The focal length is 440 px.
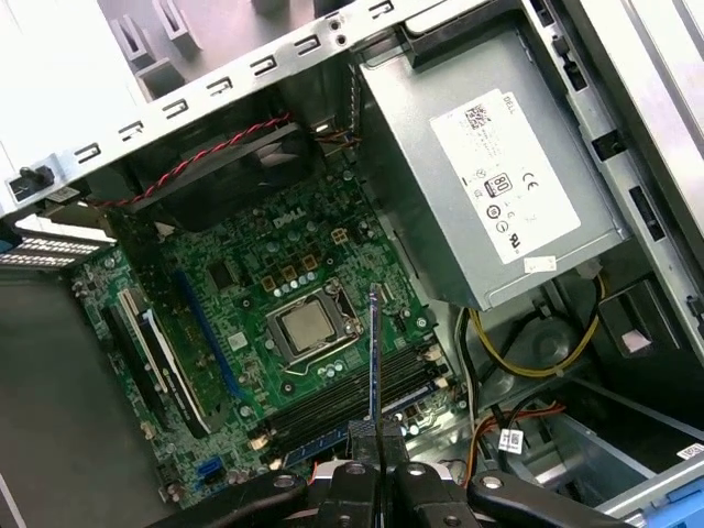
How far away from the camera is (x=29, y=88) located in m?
0.365

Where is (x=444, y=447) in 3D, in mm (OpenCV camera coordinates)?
(77, 144, 352)

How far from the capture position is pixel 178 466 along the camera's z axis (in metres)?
0.342

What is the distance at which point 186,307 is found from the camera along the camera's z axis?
0.326 metres

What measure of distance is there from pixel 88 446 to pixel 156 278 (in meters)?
0.120

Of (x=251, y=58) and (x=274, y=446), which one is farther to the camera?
(x=274, y=446)

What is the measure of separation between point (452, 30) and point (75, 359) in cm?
32.7

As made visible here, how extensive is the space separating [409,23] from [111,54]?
287 mm

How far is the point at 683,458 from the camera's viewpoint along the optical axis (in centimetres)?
21.1

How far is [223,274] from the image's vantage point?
1.141 feet

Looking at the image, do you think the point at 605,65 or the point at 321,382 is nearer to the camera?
the point at 605,65

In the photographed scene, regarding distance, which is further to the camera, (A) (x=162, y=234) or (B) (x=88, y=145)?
(A) (x=162, y=234)

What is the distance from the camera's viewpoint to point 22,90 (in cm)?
36.5

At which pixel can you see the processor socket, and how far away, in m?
(309, 331), 0.343 m

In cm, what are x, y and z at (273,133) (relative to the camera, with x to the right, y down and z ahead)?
(-3.7, -6.5, 20.9)

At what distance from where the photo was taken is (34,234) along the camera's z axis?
261mm

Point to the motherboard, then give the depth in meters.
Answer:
(248, 259), 0.350 meters

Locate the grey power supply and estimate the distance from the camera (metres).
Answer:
(495, 187), 0.209 metres

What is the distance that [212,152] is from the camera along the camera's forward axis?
0.671 feet

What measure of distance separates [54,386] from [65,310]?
0.069 meters
